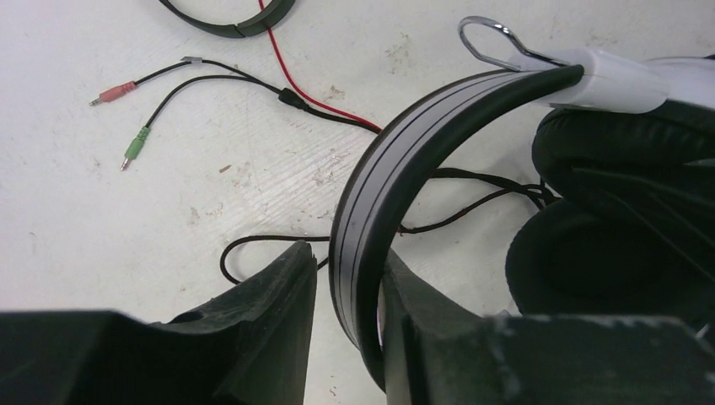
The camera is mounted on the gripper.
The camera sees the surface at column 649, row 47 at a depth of 32 centimeters.
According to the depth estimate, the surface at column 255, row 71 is 34 centimeters from the camera.
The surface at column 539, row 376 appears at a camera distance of 3 centimeters.
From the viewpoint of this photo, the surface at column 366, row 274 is 11 centimeters away.
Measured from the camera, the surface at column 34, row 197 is 35 centimeters away.
